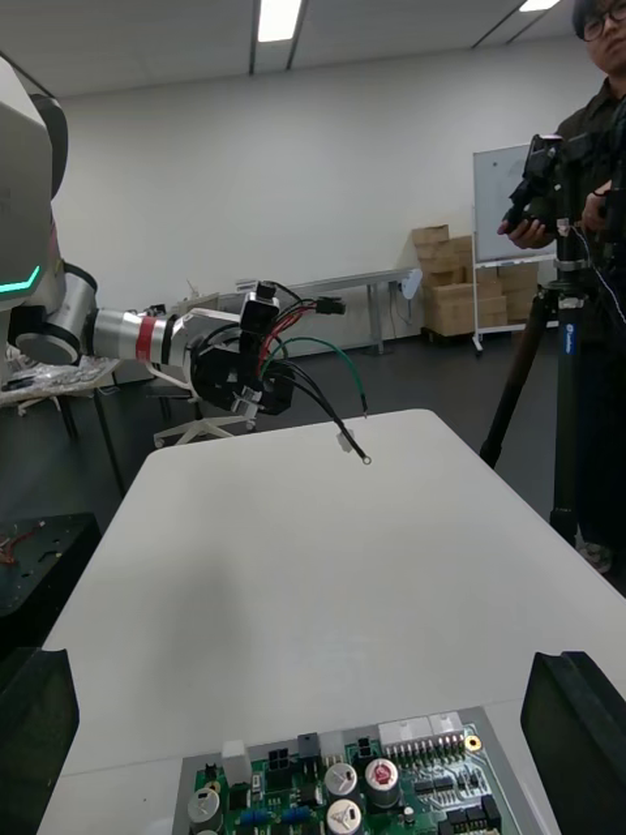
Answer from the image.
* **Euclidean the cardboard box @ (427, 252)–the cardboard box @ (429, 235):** 15.5 centimetres.
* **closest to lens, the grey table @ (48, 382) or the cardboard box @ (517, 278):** The grey table.
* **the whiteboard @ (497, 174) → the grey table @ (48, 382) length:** 388.9 centimetres.
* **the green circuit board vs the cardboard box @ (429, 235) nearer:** The green circuit board.
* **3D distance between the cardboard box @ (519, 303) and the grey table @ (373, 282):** 141.3 centimetres.
